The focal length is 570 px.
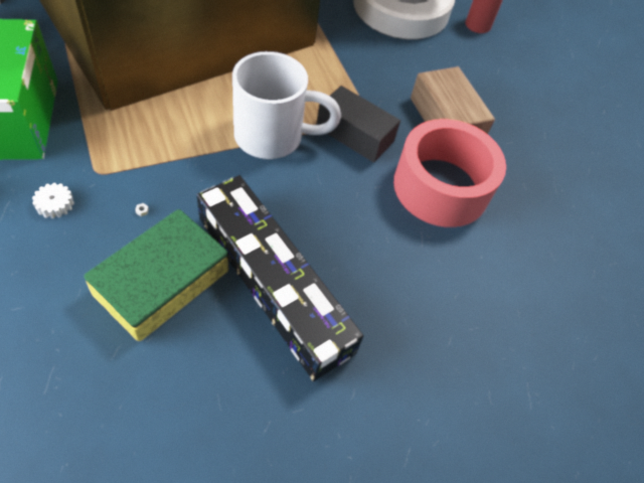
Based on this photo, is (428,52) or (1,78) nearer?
(1,78)

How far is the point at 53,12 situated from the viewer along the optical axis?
2.049 ft

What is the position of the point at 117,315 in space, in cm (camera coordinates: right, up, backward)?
(-16.2, -5.9, -45.9)

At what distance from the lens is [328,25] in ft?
2.358

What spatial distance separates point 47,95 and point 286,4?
0.263 m

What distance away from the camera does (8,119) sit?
1.673 feet

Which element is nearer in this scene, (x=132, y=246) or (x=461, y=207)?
(x=132, y=246)

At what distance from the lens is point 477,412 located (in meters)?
0.465

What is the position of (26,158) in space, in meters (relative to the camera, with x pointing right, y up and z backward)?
(-0.282, 0.079, -0.553)

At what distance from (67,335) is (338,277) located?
23.0 centimetres

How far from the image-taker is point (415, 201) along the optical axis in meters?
0.556

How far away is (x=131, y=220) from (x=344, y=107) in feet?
0.786

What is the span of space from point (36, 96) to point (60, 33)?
14.1 centimetres

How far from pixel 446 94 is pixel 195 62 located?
270 millimetres

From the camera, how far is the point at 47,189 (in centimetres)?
52.6

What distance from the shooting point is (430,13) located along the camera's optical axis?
0.697 meters

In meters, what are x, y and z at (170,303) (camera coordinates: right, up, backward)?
(-0.121, -0.050, -0.463)

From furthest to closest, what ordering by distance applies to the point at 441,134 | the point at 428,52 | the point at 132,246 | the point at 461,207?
the point at 428,52
the point at 441,134
the point at 461,207
the point at 132,246

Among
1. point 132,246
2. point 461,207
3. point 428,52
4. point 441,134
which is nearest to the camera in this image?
point 132,246

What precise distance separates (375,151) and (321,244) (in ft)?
0.389

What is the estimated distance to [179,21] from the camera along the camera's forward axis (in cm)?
56.2

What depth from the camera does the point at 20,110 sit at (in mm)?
503

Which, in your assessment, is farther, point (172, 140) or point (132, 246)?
point (172, 140)
